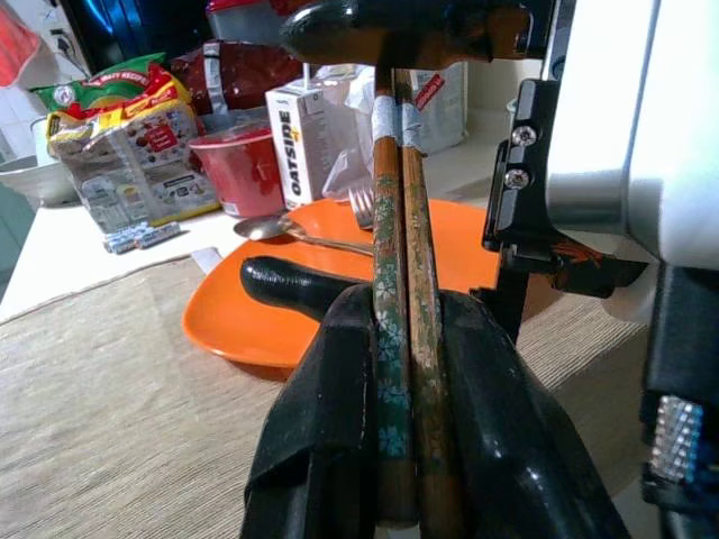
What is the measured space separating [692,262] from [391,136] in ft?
0.29

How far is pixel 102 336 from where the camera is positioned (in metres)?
0.32

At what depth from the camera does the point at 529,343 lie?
0.793 feet

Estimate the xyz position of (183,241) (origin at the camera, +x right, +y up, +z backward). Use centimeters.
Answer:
(-18.5, 2.6, -46.5)

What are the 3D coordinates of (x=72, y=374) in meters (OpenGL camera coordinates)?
(-0.186, -0.069, -0.288)

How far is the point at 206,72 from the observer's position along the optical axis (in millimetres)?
532

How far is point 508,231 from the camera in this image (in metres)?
0.10

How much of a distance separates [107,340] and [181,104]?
285mm

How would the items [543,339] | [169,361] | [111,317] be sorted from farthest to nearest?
[111,317], [169,361], [543,339]

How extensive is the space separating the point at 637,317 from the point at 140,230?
48.4 centimetres

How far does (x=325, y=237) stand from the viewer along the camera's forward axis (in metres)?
0.39

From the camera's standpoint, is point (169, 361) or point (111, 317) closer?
point (169, 361)

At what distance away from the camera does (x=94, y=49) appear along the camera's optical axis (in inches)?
23.09

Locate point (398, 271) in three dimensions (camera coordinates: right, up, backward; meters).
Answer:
(0.007, -0.001, -0.088)

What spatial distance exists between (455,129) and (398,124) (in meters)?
0.48

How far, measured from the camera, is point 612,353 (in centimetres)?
23.1

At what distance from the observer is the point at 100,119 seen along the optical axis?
0.48 m

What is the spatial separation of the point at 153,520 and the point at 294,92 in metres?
0.34

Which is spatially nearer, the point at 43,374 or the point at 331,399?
the point at 331,399

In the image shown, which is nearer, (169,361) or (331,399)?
(331,399)

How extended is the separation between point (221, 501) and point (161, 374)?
110 millimetres

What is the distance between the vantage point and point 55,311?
371 mm

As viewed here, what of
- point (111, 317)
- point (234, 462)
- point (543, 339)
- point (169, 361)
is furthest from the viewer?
point (111, 317)
